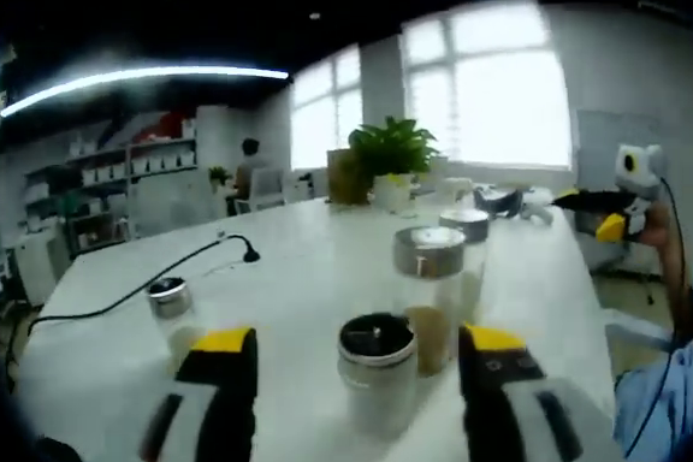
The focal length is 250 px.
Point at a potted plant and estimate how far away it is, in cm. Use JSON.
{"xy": [394, 150], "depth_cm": 93.9}
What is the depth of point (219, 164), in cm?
455.9
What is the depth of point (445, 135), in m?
2.430
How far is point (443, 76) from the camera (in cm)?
226.4
